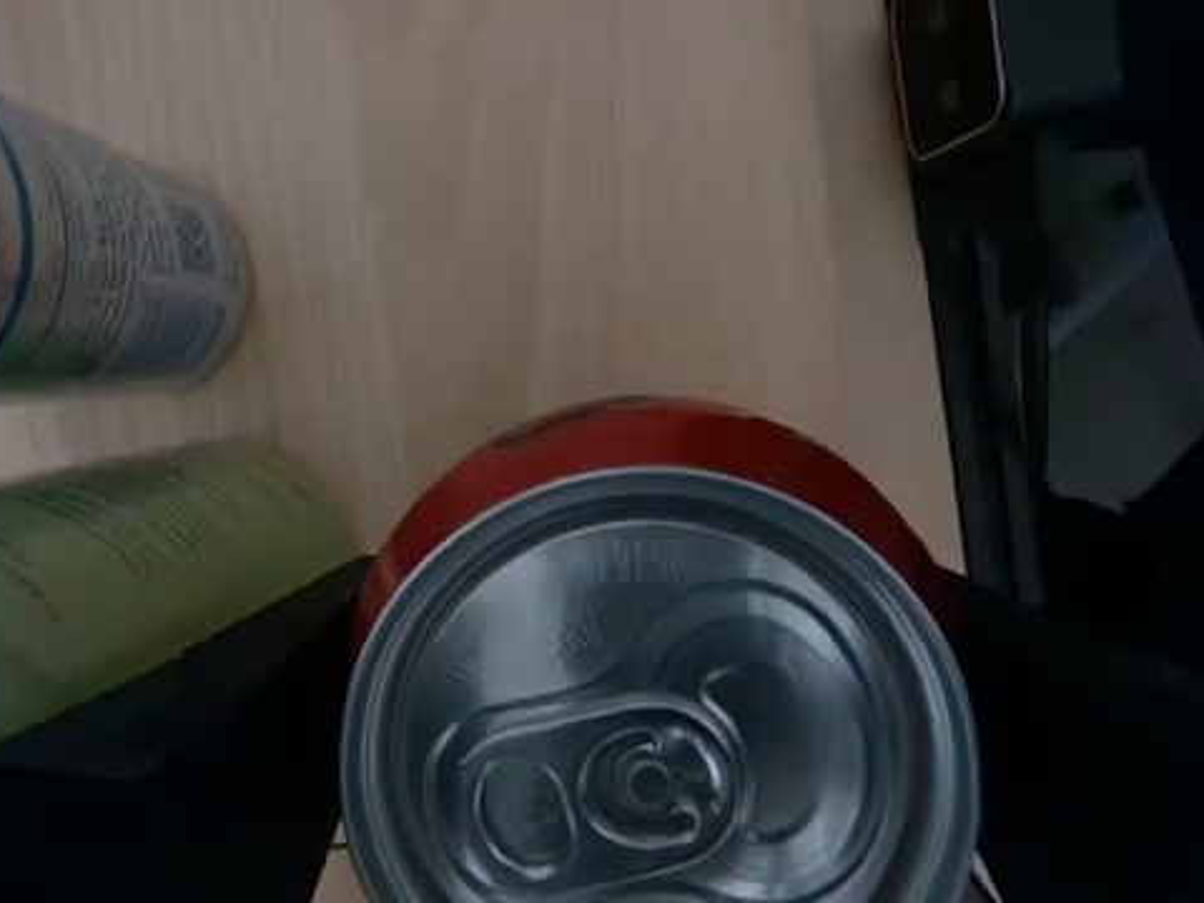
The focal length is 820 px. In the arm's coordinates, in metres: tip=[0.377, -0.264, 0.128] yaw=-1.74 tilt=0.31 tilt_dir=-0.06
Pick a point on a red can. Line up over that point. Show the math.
Red can: pixel (645, 678)
Spot straight below the gripper: (647, 600)
Gap right in the picture ≈ -0.002 m
Gap up in the picture ≈ 0.000 m
Picture right, in the arm's axes = (cos(yaw), sin(yaw)) = (cos(-1.74), sin(-1.74)) = (-0.168, -0.986)
Picture up, in the arm's axes = (-sin(yaw), cos(yaw)) = (0.986, -0.168)
Move = gap right × picture right + gap up × picture up = -0.002 × (-0.168, -0.986) + 0.000 × (0.986, -0.168) = (0.000, 0.002) m
Goal = tip + move = (0.377, -0.264) + (0.000, 0.002) = (0.377, -0.262) m
Length of the move = √(0.000² + 0.002²) = 0.002 m
Already lined up (within 0.02 m)? 0.002 < 0.02, so yes
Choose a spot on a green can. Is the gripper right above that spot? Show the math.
Green can: pixel (41, 590)
Spot straight below the gripper: (647, 600)
Gap right in the picture ≈ -0.075 m
Gap up in the picture ≈ 0.003 m
Picture right, in the arm's axes = (cos(yaw), sin(yaw)) = (cos(-1.74), sin(-1.74)) = (-0.168, -0.986)
Picture up, in the arm's axes = (-sin(yaw), cos(yaw)) = (0.986, -0.168)
Move = gap right × picture right + gap up × picture up = -0.075 × (-0.168, -0.986) + 0.003 × (0.986, -0.168) = (0.016, 0.073) m
Goal = tip + move = (0.377, -0.264) + (0.016, 0.073) = (0.393, -0.191) m
Length of the move = √(0.016² + 0.073²) = 0.075 m
Lined up (within 0.02 m)? 0.075 ≥ 0.02, so no
